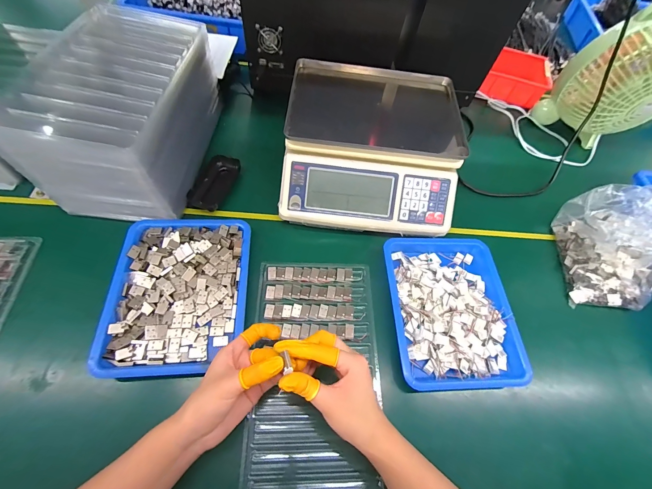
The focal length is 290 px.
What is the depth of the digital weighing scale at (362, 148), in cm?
50.6
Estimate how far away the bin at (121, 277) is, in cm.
40.0
